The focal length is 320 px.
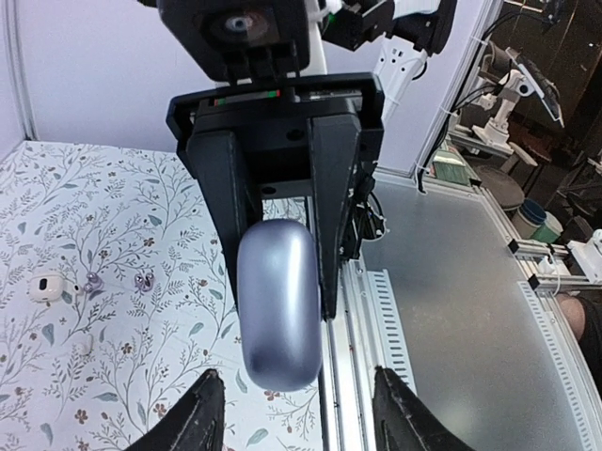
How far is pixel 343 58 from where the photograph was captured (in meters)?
0.582

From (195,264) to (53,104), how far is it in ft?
1.905

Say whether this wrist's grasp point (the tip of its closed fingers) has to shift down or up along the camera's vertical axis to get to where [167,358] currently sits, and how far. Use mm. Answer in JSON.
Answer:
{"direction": "down", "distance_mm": 114}

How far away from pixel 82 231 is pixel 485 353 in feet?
2.255

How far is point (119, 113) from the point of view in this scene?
2.052 ft

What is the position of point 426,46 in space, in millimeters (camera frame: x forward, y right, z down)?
(378, 179, -244)

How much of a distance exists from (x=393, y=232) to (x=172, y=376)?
463 millimetres

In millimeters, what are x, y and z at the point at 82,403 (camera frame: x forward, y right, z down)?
(267, -245, 207)

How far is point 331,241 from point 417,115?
658mm

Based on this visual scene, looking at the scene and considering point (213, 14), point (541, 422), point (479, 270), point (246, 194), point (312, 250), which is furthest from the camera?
point (479, 270)

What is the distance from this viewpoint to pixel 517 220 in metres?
1.978

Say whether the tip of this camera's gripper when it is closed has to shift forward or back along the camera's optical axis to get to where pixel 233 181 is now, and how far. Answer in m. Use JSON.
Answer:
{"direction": "forward", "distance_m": 0.028}

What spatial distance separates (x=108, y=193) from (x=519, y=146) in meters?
2.556

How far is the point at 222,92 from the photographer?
13.3 cm

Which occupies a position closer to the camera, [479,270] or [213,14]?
[213,14]

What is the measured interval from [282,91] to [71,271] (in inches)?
17.10

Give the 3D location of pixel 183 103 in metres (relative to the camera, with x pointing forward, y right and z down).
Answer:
(0.135, -0.053, -0.054)

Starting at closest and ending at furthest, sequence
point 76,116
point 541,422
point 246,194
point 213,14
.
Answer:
1. point 213,14
2. point 246,194
3. point 541,422
4. point 76,116

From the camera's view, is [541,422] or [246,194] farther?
[541,422]

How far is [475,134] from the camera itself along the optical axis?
1.155 metres

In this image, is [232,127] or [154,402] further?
[154,402]

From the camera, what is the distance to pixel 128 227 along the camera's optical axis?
0.474 metres

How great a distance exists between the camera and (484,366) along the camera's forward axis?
1.351 feet

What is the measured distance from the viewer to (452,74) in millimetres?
597

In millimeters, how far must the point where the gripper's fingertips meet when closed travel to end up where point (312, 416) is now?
293

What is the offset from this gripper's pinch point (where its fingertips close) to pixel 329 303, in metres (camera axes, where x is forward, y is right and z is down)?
(0.024, 0.012, -0.021)

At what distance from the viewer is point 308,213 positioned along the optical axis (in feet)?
1.954
